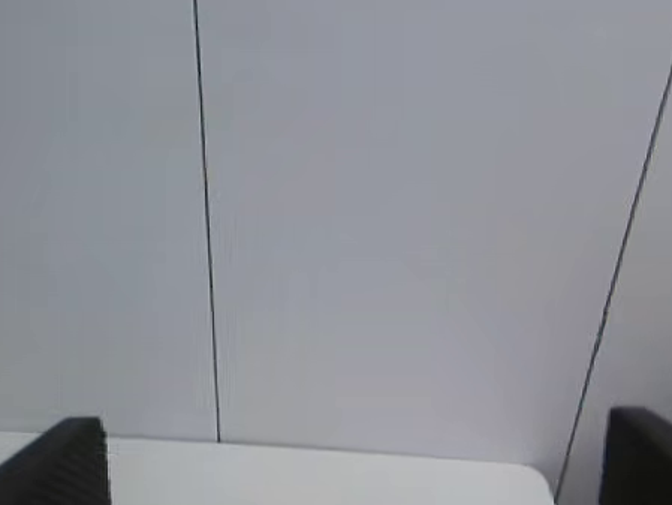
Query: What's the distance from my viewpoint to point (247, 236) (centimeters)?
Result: Around 68.1 centimeters
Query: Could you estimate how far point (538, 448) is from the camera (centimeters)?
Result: Around 76.2 centimeters
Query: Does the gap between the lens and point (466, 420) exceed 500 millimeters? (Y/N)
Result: Y
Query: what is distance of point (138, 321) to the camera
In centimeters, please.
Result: Around 72.6 centimeters
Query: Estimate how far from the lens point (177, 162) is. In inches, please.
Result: Around 25.8 inches
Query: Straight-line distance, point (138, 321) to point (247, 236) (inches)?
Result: Around 5.6 inches
